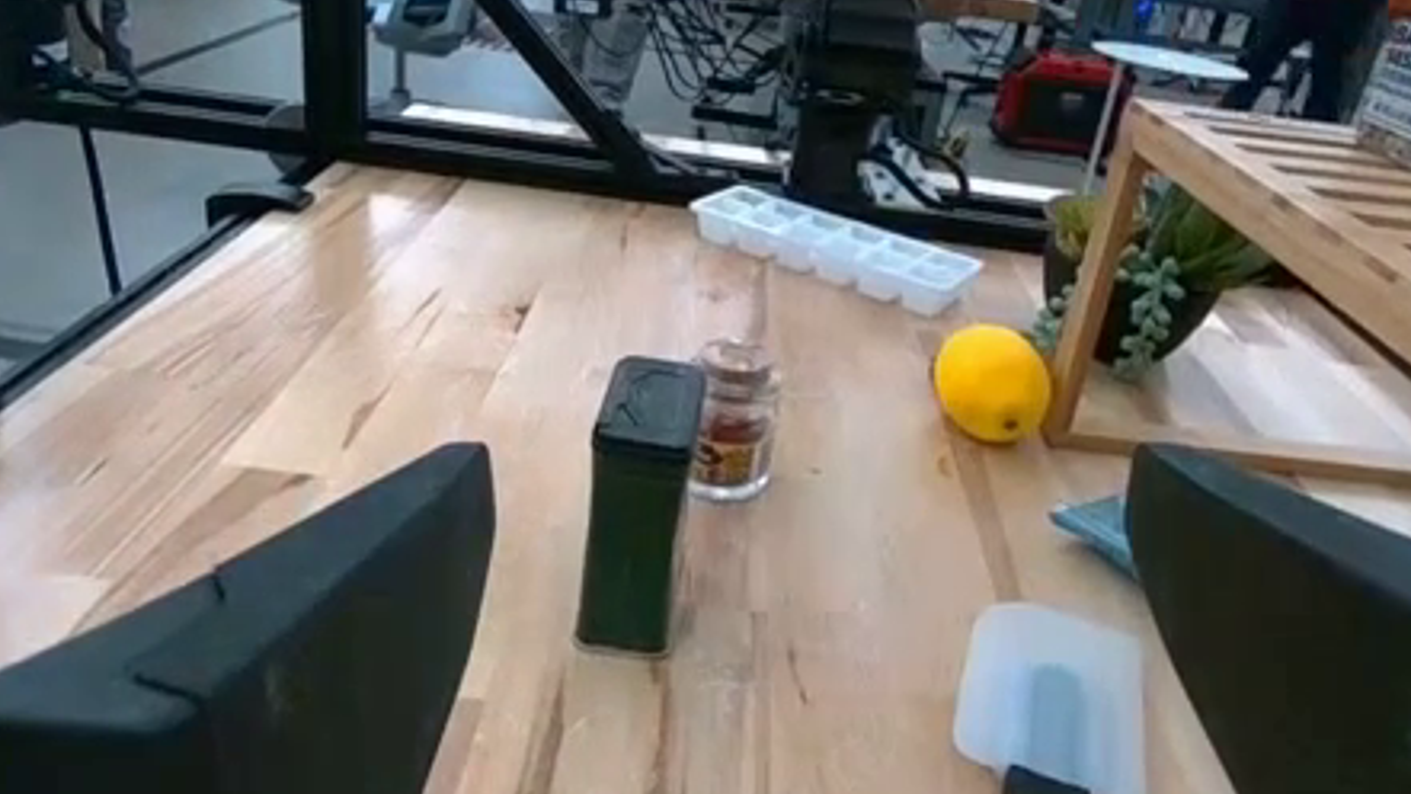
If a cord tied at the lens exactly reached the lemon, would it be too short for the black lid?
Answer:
no
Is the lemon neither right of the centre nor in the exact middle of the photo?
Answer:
no
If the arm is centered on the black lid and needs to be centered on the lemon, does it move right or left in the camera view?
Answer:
right
